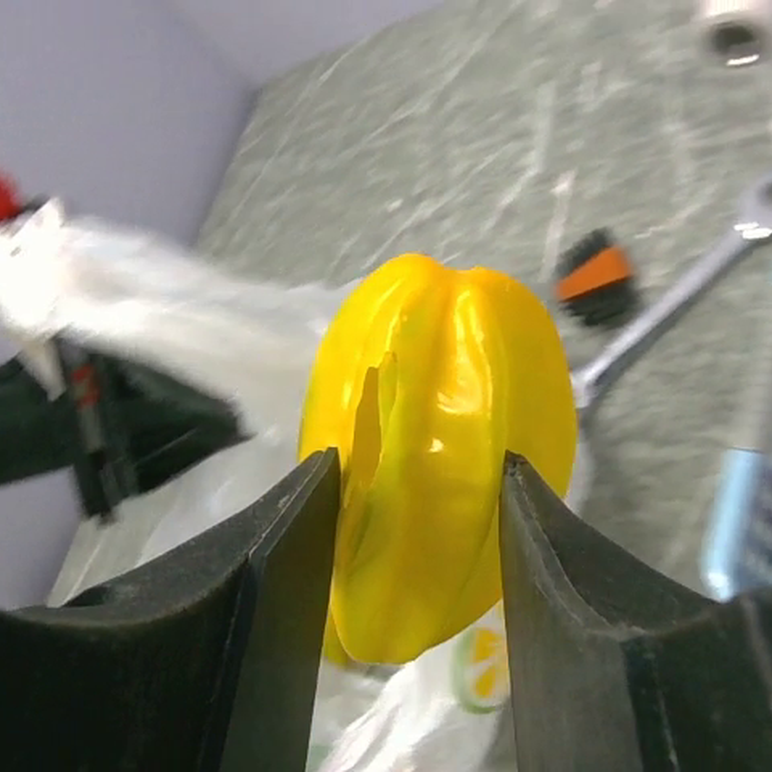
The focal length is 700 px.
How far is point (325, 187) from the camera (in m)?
0.727
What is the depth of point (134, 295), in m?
0.256
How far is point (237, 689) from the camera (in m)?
0.075
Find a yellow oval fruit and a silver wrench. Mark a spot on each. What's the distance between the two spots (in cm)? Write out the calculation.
Yellow oval fruit: at (438, 386), depth ~ 14.8 cm
Silver wrench: at (759, 224), depth ~ 41.9 cm
Gap in the image plane ~ 21.5 cm
Depth gap = 41.9 - 14.8 = 27.1 cm
Total distance = sqrt(gap in the image plane**2 + depth gap**2) = sqrt(21.5**2 + 27.1**2) = 34.6 cm
